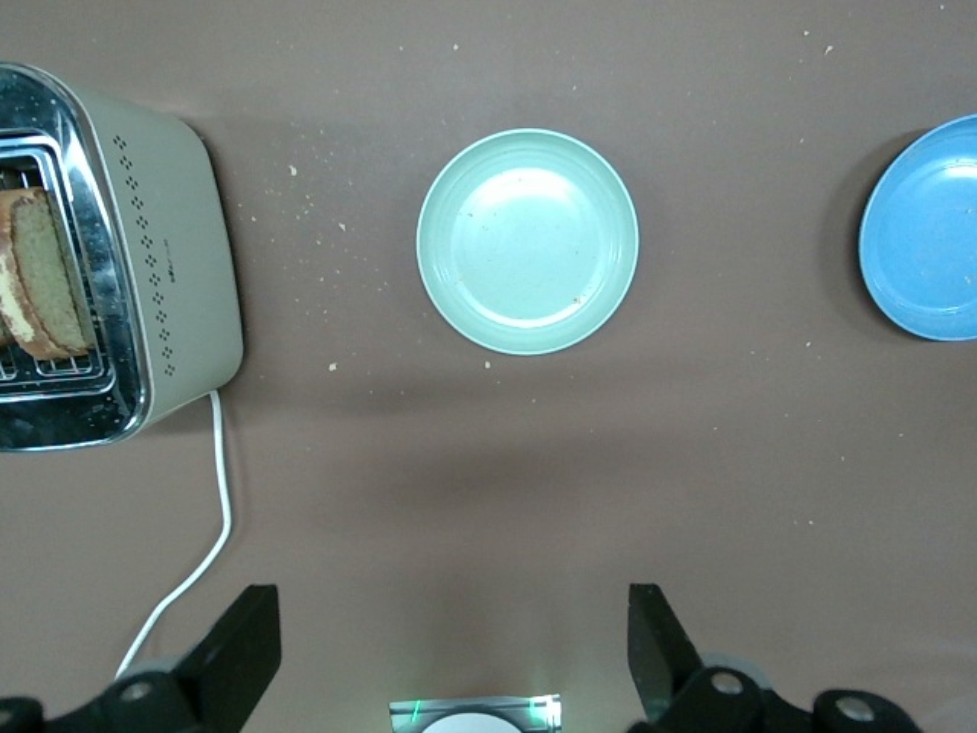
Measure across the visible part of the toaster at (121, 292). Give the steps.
True size: about 23.8 cm
Edges: (121, 101), (121, 439)
Size in the image = 439 - 101 = 338 px
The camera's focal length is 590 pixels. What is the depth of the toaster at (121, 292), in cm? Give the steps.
Depth = focal length * true size / size in the image = 590 * 23.8 / 338 = 41.5 cm
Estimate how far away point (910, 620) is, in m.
0.65
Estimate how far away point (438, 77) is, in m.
0.52
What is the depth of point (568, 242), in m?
0.54
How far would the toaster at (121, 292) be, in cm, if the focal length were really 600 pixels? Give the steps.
Depth = focal length * true size / size in the image = 600 * 23.8 / 338 = 42.2 cm
